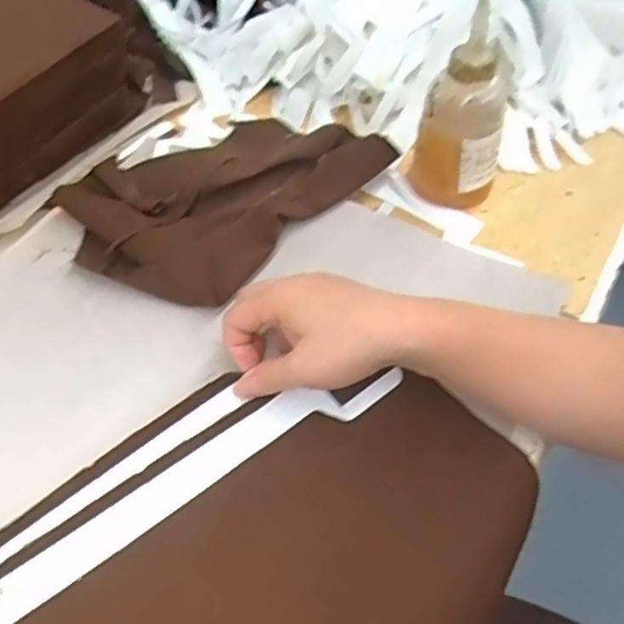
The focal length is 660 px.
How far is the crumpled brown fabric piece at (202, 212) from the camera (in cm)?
50.9
